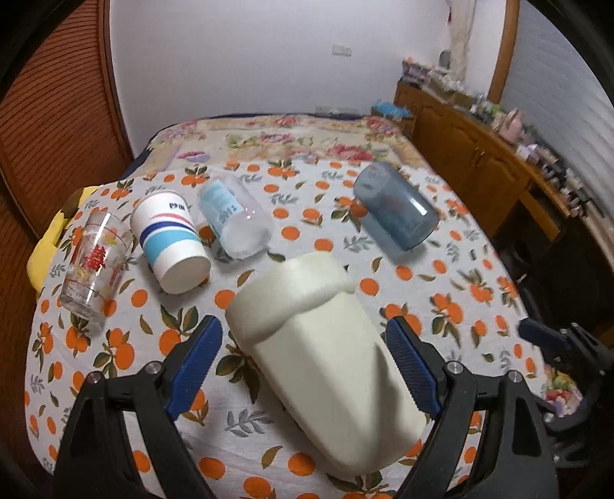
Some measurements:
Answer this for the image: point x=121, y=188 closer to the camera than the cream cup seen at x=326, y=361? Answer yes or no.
no
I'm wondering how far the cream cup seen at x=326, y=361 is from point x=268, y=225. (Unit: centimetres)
15.0 cm
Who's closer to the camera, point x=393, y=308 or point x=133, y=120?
point x=393, y=308
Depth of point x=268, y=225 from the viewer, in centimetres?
22.6 cm
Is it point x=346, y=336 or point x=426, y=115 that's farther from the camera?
point x=426, y=115
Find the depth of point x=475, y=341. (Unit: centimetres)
19.7 cm
